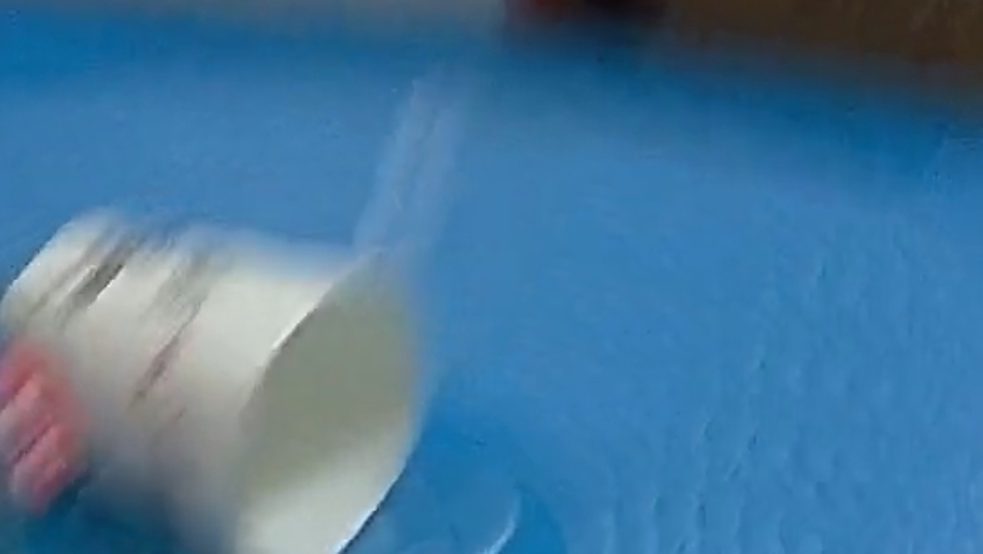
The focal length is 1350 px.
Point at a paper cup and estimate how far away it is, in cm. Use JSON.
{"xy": [249, 396], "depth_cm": 26.0}
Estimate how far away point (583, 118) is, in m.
0.516
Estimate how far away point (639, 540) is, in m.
0.311
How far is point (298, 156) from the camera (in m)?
0.479
